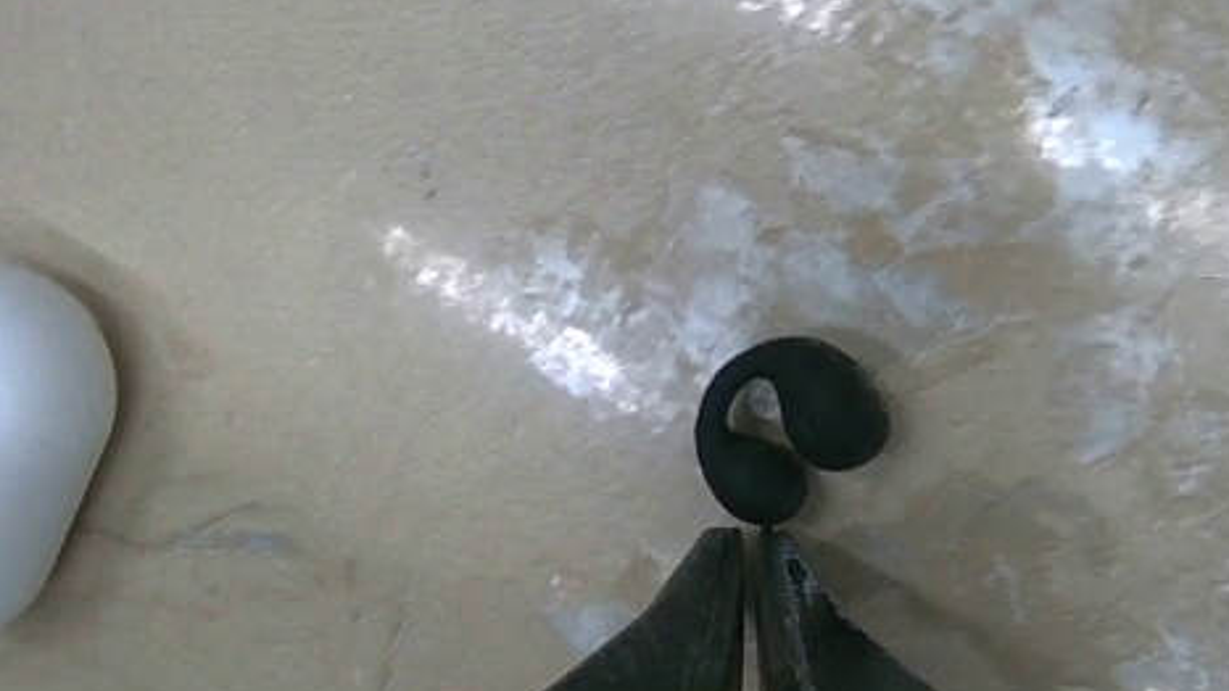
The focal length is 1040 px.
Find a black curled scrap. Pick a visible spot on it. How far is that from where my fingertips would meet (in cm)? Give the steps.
Where the fingertips would meet: pixel (747, 552), depth: about 14.9 cm
Black curled scrap: pixel (789, 431), depth: about 14.4 cm
Ahead = object depth - fingertip depth = 14.4 - 14.9 = -0.5 cm
Right of the fingertips: about 0.6 cm
Down from the fingertips: about -1.7 cm
Total distance = sqrt(ahead^2 + right^2 + down^2) = sqrt((-0.5)^2 + 0.6^2 + (-1.7)^2) = 1.9 cm
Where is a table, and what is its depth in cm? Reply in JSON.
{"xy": [1159, 96], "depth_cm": 13.1}
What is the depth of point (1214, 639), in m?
0.140
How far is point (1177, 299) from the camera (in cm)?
13.5
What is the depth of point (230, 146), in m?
0.162
